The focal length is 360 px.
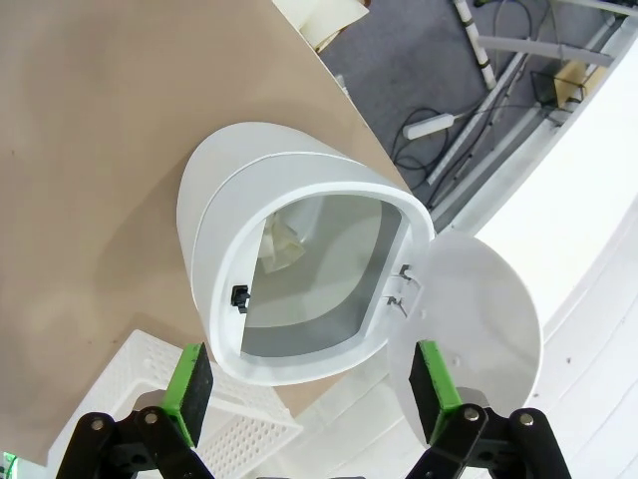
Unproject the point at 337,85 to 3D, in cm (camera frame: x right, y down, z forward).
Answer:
(1.5, -13.2, 27.2)

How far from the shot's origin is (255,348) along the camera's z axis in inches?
8.63

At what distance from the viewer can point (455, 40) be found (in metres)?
1.301

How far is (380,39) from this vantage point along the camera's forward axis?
1168 mm

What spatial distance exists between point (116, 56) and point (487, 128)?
1.785m

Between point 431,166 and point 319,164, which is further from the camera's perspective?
point 431,166

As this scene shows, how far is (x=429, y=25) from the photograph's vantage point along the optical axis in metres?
1.218

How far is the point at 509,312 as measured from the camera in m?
0.139

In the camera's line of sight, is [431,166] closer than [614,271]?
No

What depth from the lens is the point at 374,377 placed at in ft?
4.723

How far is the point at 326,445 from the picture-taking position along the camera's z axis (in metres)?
1.390

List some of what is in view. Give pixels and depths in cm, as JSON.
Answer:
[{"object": "lidded bin", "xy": [214, 230], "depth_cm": 16.3}]

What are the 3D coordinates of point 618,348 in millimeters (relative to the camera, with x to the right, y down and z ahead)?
(1101, 368, 961)

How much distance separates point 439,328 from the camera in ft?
0.606

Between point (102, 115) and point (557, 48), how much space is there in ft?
4.888

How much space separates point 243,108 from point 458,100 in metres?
1.511

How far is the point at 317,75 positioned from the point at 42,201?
23.2 centimetres

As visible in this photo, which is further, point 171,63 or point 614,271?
point 614,271
